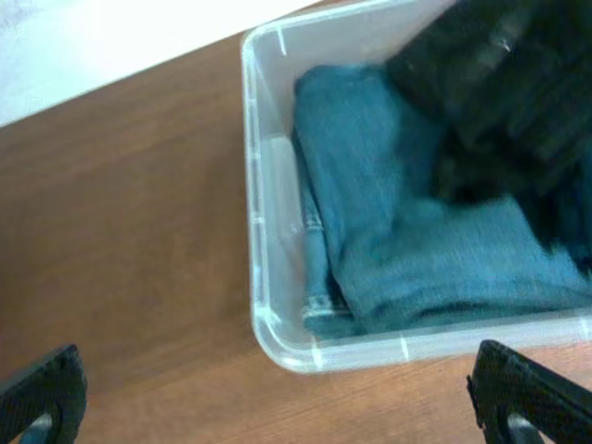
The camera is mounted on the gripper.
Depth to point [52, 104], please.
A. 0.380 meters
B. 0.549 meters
B.

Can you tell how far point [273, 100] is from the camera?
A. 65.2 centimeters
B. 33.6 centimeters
B.

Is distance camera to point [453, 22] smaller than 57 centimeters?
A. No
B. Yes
B.

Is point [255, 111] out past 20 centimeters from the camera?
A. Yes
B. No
A.

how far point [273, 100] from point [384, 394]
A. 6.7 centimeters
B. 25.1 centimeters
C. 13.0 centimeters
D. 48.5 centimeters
B.

